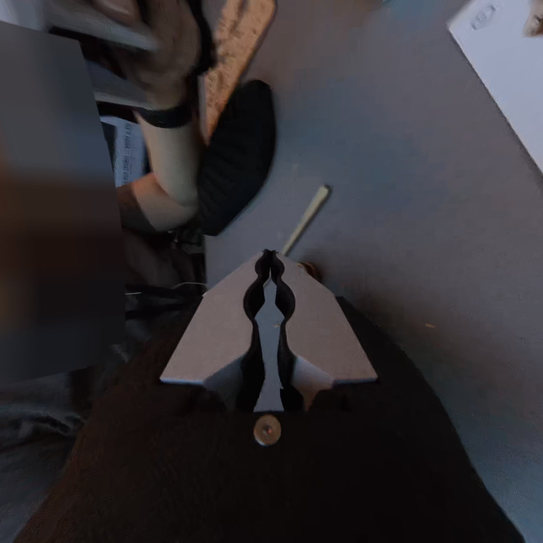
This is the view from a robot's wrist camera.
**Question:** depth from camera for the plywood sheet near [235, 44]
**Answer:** 289 mm

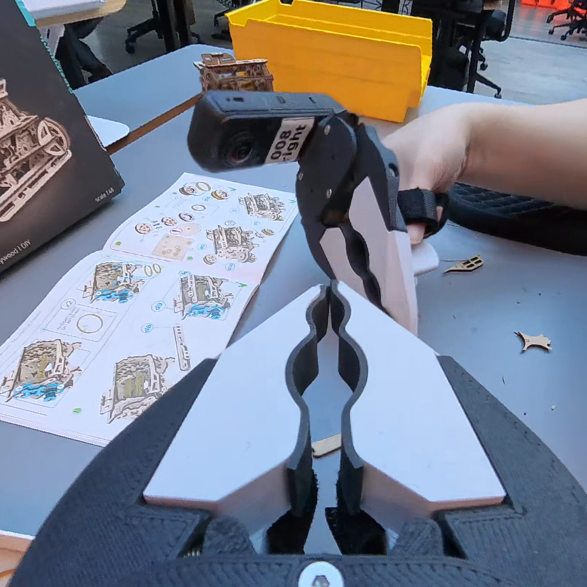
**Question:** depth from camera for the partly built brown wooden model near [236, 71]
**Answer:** 531 mm

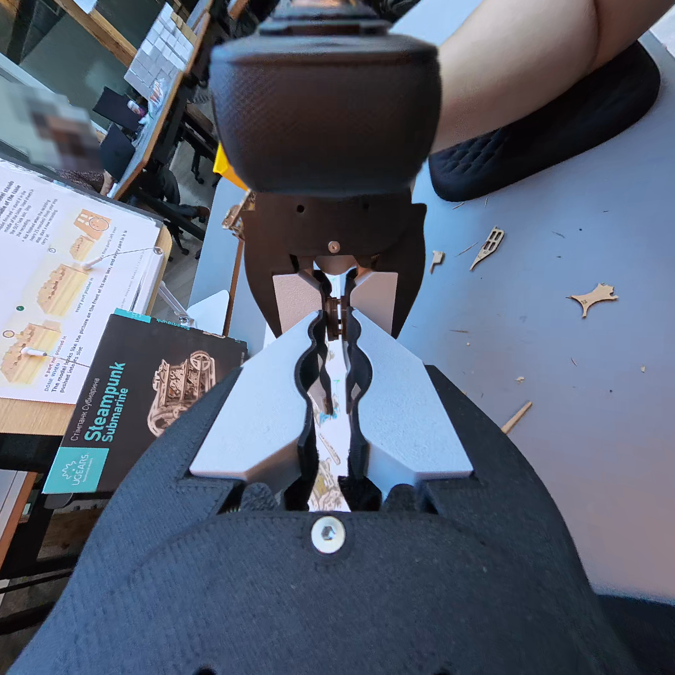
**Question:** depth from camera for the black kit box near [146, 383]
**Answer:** 336 mm

